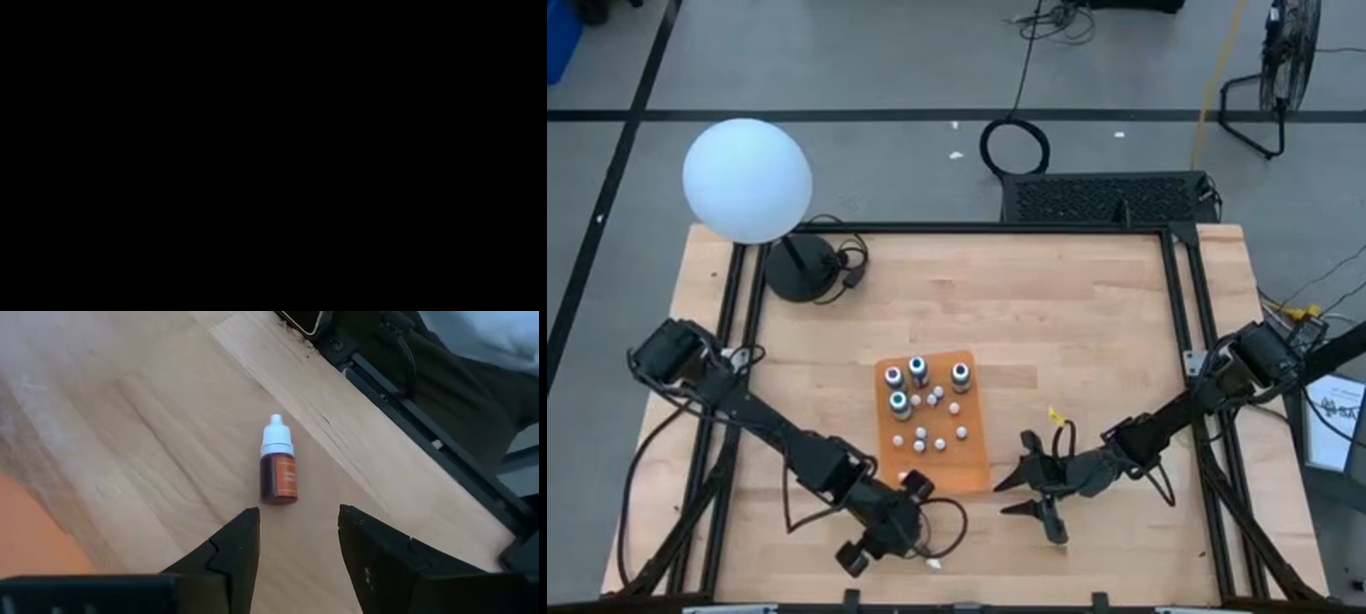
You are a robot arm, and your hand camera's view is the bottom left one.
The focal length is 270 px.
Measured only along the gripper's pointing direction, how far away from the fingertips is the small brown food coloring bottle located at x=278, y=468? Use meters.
Roughly 0.030 m
